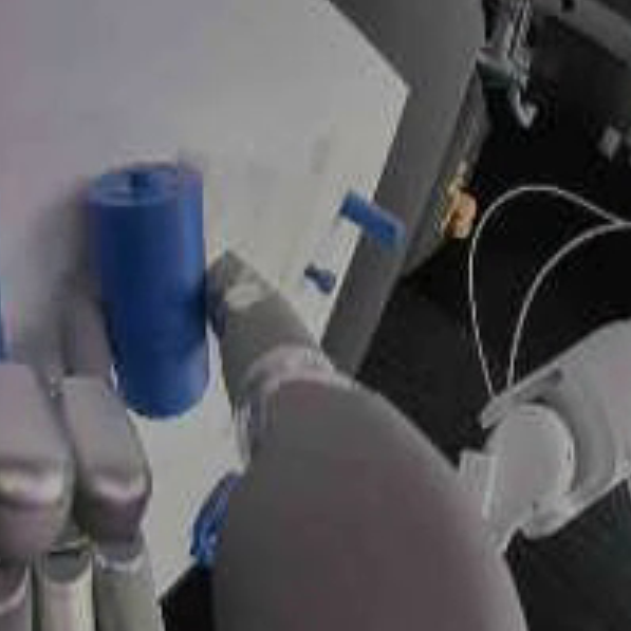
### Camera-to-blue cylinder at column 150, row 280 range?
A) 111 millimetres B) 24 millimetres C) 52 millimetres D) 11 millimetres
A

### How far off is pixel column 325, row 277 from whoever took this picture?
A) 274 millimetres B) 602 millimetres
A

### How far away from the viewer does pixel column 416, row 378 sit?
A) 3496 millimetres B) 2143 millimetres C) 1313 millimetres D) 805 millimetres
B

### Distance from pixel column 163, row 331 to pixel column 325, row 277?
A) 52 millimetres B) 164 millimetres C) 77 millimetres D) 112 millimetres
B

